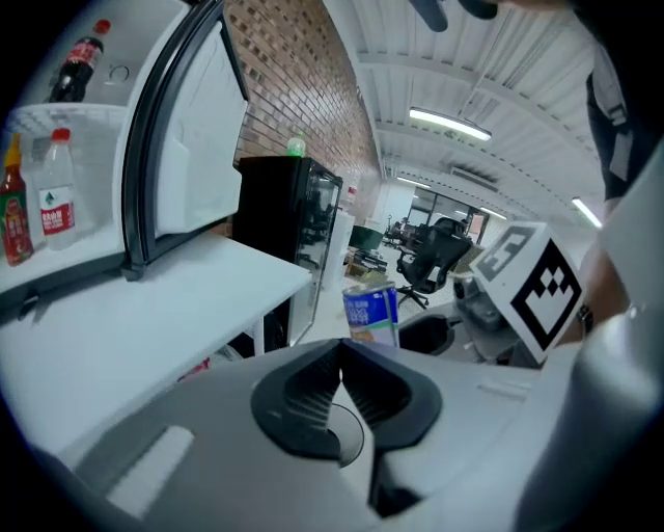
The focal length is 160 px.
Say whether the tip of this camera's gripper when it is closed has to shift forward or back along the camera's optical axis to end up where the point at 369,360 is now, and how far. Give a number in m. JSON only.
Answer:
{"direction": "back", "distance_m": 0.034}

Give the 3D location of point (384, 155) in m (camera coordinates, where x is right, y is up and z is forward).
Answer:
(1.363, 3.047, 3.860)

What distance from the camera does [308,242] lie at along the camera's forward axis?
0.688m

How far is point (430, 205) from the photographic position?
448.1cm

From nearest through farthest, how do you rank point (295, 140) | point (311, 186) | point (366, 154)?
point (311, 186) → point (295, 140) → point (366, 154)

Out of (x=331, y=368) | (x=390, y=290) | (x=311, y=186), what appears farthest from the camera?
(x=311, y=186)

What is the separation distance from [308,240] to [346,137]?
1615mm

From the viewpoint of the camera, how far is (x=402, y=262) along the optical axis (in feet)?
5.729

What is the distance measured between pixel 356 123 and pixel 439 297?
9.165 feet

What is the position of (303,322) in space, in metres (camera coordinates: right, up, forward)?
(-0.211, -0.387, 0.955)

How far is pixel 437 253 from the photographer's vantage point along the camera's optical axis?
4.413 ft

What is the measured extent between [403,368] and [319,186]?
2.202 feet

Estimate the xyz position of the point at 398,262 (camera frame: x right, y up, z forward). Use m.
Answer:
(0.754, -0.001, 1.818)

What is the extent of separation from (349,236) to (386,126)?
9.093 feet

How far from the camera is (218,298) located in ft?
0.615

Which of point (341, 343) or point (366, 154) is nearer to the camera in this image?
point (341, 343)

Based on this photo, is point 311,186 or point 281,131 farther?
point 281,131

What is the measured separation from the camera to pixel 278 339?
0.685 metres

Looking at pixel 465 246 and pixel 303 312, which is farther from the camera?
pixel 465 246

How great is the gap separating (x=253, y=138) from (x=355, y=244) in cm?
231.6

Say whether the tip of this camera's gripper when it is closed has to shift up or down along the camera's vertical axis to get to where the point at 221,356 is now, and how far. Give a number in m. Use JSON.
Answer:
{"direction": "down", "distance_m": 0.214}

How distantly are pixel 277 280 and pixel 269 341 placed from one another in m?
0.503

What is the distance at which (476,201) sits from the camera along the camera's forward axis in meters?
3.942

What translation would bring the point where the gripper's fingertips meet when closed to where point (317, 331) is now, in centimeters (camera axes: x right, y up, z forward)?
(-14.5, -46.6, 99.6)

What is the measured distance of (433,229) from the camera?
1291 mm

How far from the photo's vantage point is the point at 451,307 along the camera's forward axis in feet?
0.477

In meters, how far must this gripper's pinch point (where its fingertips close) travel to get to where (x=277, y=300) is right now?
0.157
